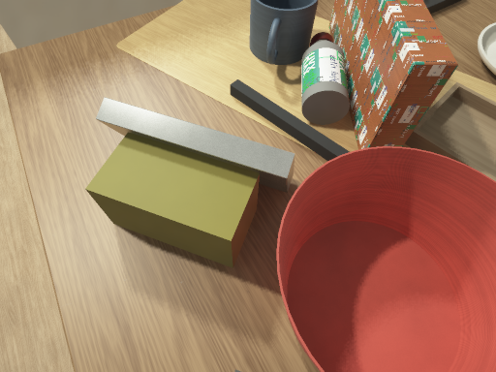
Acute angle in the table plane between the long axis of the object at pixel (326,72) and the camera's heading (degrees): 3°
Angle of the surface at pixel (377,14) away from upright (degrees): 0°
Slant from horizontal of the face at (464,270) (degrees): 80°
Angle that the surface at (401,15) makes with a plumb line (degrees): 90°
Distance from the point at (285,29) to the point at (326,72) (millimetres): 90 millimetres
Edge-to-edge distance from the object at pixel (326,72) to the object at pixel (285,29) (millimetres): 5 millimetres
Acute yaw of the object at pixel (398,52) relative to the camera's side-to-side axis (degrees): 90°
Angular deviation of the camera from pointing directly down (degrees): 32°
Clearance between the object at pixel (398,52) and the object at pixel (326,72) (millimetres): 4 millimetres
